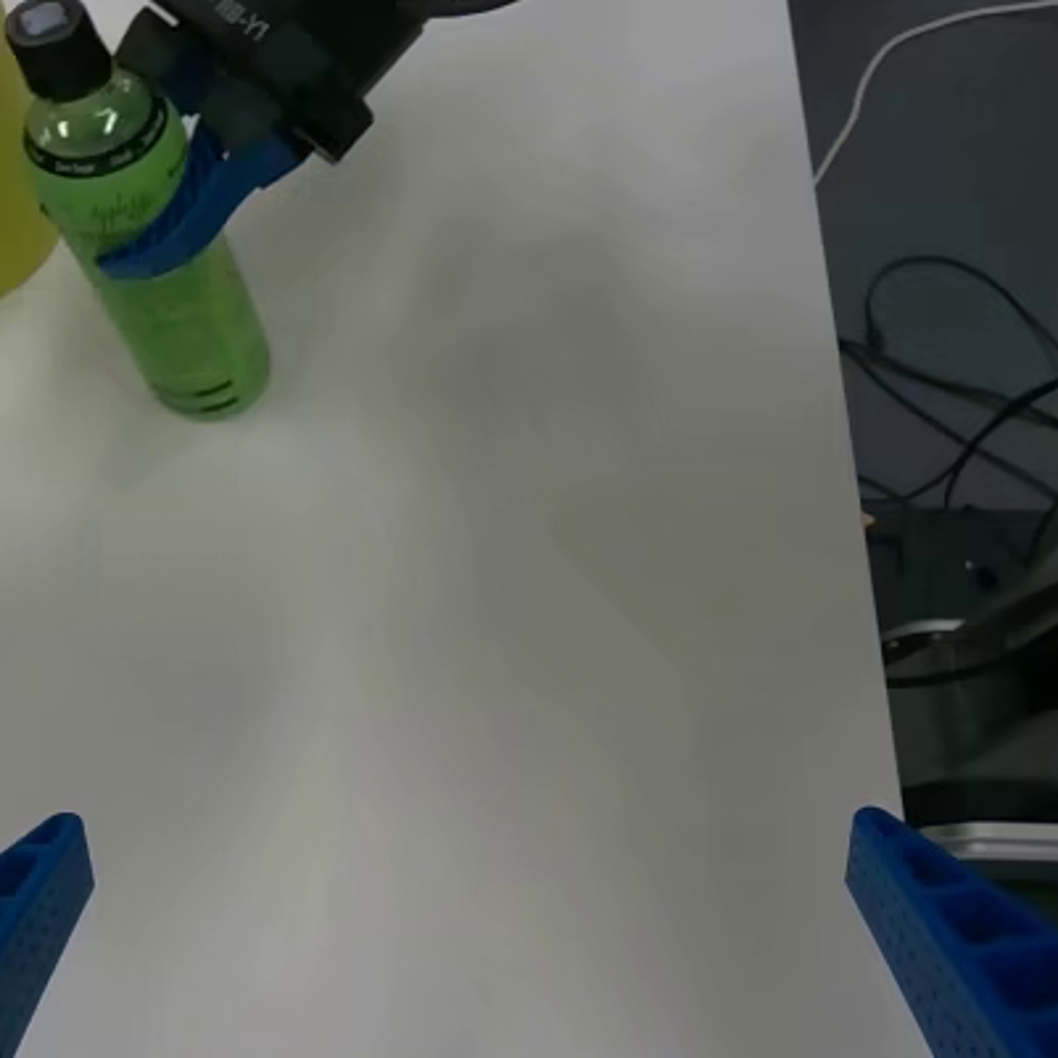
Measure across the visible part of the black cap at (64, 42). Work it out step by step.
True size ≈ 2.7 cm
Edges: (21, 65), (94, 28)
Size in pixels = √((94 − 21)² + (65 − 28)²) = 82 px
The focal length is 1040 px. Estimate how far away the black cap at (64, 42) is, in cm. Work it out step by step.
Depth = focal length × true size / size in pixels = 1040 × 2.7 / 82 = 34.2 cm
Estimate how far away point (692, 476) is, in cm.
47.3
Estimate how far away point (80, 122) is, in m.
0.353
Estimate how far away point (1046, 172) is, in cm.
164.7
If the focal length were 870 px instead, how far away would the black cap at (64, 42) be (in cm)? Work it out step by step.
Depth = focal length × true size / size in pixels = 870 × 2.7 / 82 = 28.6 cm
